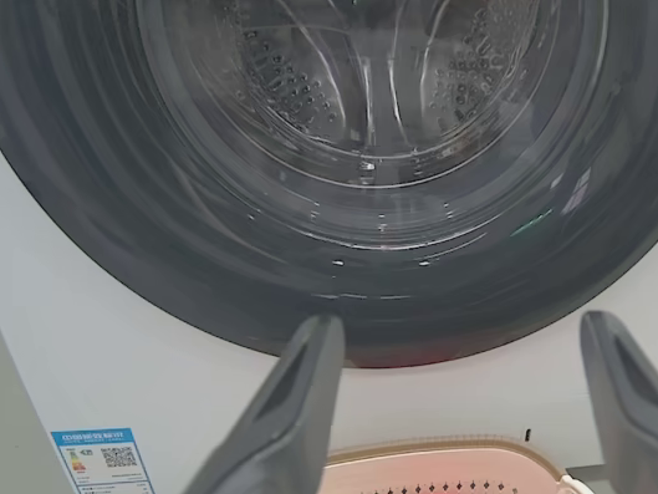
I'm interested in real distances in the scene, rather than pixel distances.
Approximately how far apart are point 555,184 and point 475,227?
64mm

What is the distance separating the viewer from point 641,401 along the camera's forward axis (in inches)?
2.97

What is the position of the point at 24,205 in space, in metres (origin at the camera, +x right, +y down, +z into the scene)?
(-0.193, -0.026, 0.436)

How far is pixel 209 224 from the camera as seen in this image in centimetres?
41.9

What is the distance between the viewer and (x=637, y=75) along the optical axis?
13.71 inches

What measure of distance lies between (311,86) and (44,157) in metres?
0.166

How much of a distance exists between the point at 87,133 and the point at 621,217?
33.7cm

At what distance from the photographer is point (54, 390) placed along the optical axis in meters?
0.519

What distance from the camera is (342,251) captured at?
0.433 meters

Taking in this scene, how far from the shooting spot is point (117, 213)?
408 mm

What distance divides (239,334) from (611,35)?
31.9 cm

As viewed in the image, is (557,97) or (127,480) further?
(127,480)

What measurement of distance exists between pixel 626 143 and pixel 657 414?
0.338m

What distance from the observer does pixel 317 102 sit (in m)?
0.432

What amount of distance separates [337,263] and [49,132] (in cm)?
18.8

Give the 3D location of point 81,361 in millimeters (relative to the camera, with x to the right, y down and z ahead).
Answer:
(-181, 87, 503)

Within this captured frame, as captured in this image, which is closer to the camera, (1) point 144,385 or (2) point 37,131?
(2) point 37,131

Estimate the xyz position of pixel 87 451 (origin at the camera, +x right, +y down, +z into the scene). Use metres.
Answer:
(-0.195, 0.170, 0.555)

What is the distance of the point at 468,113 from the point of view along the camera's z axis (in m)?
0.427

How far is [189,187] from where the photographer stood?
417 millimetres
